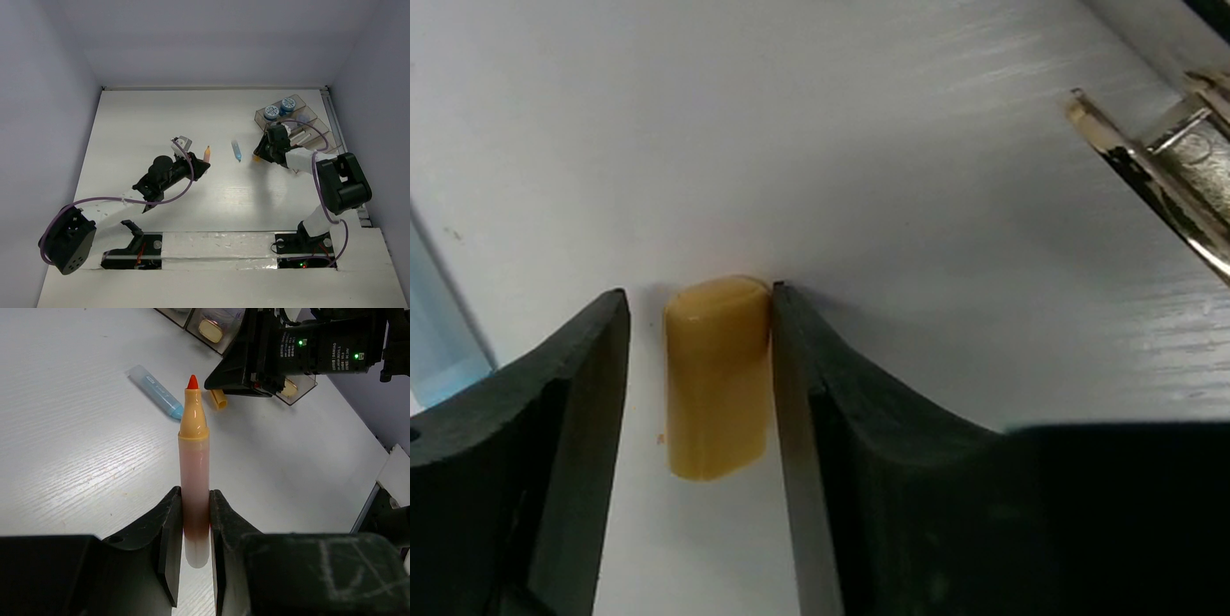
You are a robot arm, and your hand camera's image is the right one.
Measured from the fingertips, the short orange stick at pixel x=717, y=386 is 1.8 centimeters away.
